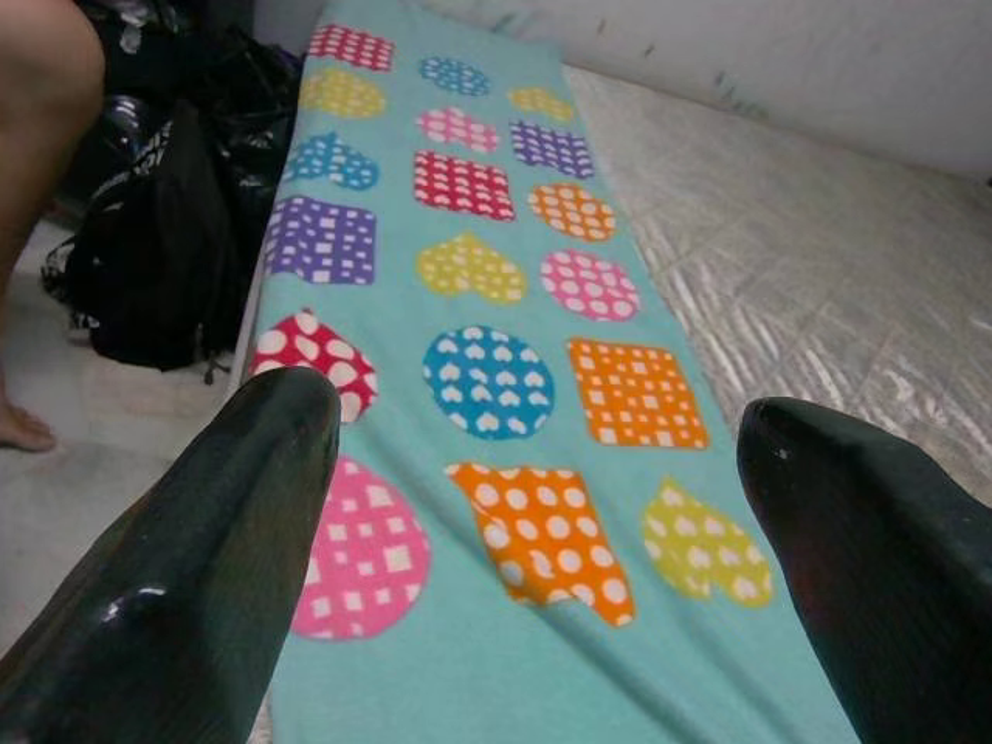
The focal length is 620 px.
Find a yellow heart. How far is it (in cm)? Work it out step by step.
Position in the image: (698, 549)
Opposite edges: (643, 514), (769, 599)
Size in pixels = sqrt((769 - 643)**2 + (599 - 514)**2) = 152 px
Real size ~ 12.3 cm
Depth = focal length * real size / size in pixels = 620 * 12.3 / 152 = 50.2 cm
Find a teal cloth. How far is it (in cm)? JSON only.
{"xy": [476, 665], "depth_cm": 40.4}
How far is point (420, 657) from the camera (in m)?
0.396
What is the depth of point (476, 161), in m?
0.863
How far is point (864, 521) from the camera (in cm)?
6.8
